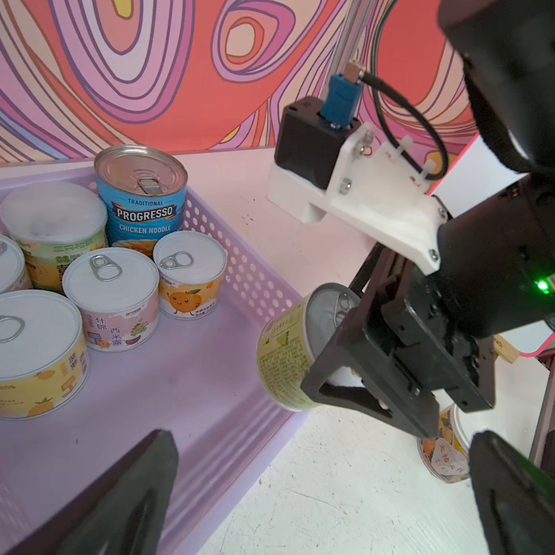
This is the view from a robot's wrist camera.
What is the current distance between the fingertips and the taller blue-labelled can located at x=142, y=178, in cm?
32.2
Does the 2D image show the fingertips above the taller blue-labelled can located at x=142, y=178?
no
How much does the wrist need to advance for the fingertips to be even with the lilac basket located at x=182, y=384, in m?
0.166
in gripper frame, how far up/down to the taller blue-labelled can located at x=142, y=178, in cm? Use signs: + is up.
2.5
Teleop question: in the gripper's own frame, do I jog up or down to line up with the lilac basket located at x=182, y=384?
down
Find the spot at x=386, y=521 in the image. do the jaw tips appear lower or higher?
higher
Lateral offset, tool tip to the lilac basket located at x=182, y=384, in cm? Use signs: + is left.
13.8
